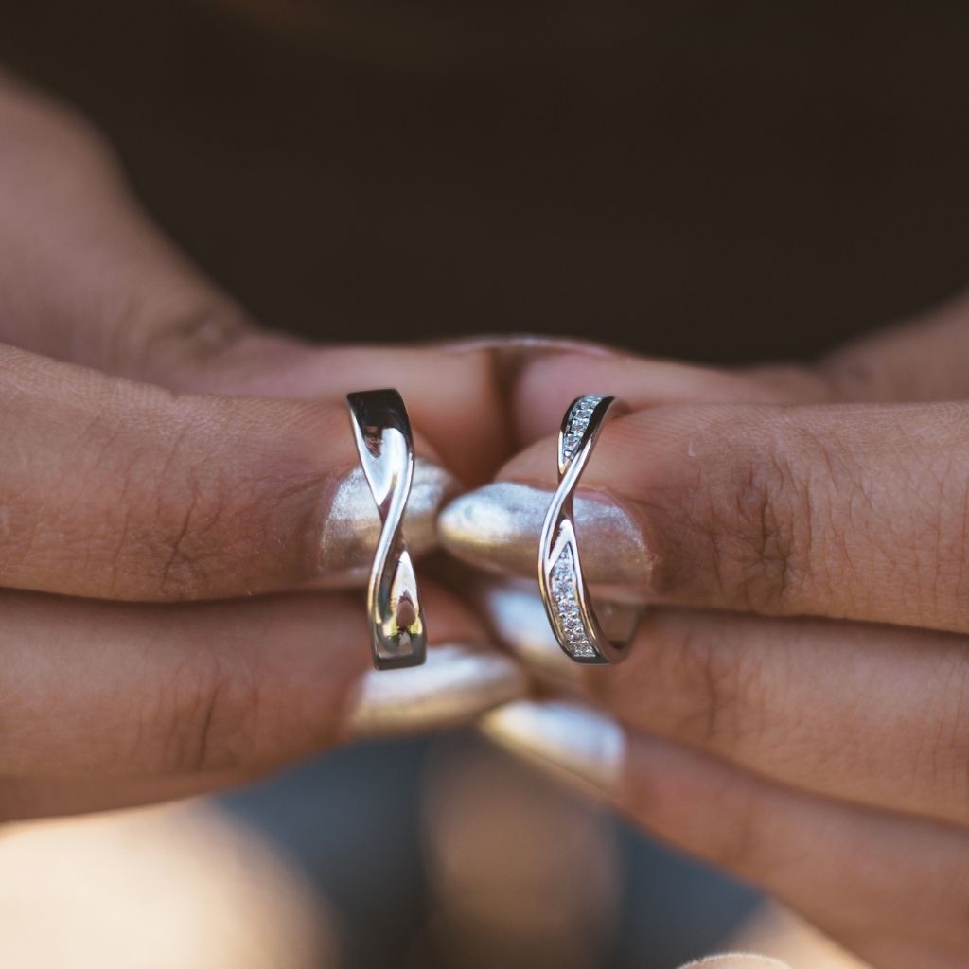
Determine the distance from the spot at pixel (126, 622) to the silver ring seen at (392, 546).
2.8 centimetres
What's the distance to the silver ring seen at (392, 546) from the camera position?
12.5 centimetres
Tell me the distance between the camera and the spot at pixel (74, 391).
13.3 centimetres
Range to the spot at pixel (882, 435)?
13.3 centimetres
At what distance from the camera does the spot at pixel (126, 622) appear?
14.0 centimetres
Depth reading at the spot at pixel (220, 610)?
14.3 centimetres
